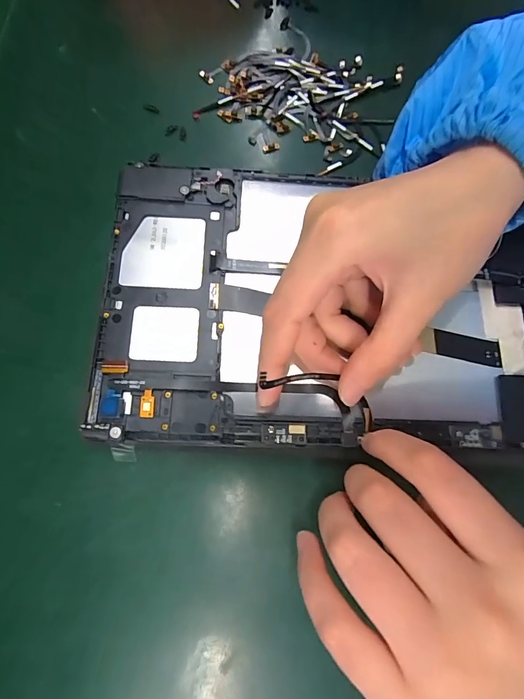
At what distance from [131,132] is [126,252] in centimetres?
9.5

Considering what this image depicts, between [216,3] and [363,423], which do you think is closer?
[363,423]

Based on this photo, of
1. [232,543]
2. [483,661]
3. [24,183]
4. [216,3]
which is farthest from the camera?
[216,3]

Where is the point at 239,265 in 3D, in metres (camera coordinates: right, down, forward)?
(-0.012, -0.045, 0.200)

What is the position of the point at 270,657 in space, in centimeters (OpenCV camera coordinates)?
(0.4, 13.3, 16.4)

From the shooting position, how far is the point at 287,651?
0.17m

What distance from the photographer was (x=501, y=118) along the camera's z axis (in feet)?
0.51

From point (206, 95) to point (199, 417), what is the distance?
0.22m

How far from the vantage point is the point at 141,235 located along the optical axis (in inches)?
8.02

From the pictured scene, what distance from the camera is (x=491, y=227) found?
150 mm

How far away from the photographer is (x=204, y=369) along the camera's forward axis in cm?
18.3

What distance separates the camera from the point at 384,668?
11.8cm

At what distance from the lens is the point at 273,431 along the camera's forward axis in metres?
0.18

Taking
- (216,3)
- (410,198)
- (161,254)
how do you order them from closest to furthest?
(410,198)
(161,254)
(216,3)

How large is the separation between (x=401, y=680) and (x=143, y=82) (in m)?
0.33

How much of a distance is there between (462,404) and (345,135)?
0.607 ft

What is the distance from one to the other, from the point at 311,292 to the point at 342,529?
88mm

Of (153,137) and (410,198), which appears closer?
(410,198)

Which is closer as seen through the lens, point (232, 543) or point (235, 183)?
point (232, 543)

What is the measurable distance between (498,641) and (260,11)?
0.38 m

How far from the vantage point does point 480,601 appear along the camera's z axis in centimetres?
11.3

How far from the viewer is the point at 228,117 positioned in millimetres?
249

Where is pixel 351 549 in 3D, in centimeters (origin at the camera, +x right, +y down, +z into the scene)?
(3.0, 6.8, 12.9)
